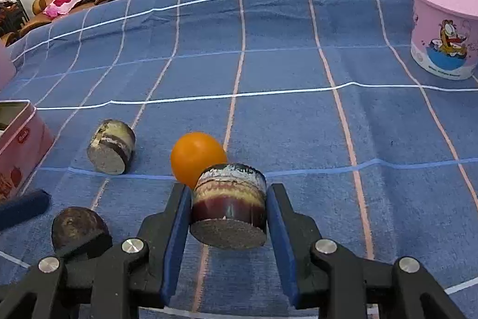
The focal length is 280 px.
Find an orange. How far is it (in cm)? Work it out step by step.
Position in the image: (195, 151)
Endpoints: (173, 173), (216, 140)
Size in pixels = sqrt((216 - 173)^2 + (173 - 140)^2) = 54 px
Physical size ≈ 3.4 cm
Depth = focal length * physical size / size in pixels = 280 * 3.4 / 54 = 17.6 cm
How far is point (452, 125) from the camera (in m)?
0.179
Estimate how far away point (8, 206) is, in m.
0.128
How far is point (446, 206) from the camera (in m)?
0.131
